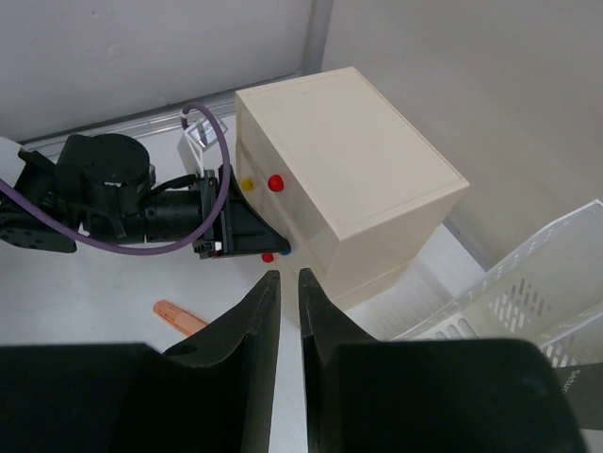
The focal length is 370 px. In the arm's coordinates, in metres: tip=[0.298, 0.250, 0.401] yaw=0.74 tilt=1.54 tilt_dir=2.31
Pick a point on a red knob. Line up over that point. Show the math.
Red knob: at (275, 181)
Where the gripper would land: (249, 437)
Error right in the picture ~ 0.000 m
Error up in the picture ~ 0.214 m
Picture right, in the arm's axes = (cos(yaw), sin(yaw)) = (cos(0.74), sin(0.74)) = (0.738, 0.674)
Picture up, in the arm's axes = (-sin(yaw), cos(yaw)) = (-0.674, 0.738)
Move = error right * picture right + error up * picture up = 0.000 * (0.738, 0.674) + 0.214 * (-0.674, 0.738) = (-0.144, 0.158) m
Goal = tip + move = (0.298, 0.250) + (-0.144, 0.158) = (0.154, 0.408) m
Length of the move = sqrt((-0.144)**2 + 0.158**2) = 0.214 m
Lined up to begin with (within 0.02 m)? 0.214 >= 0.02, so no
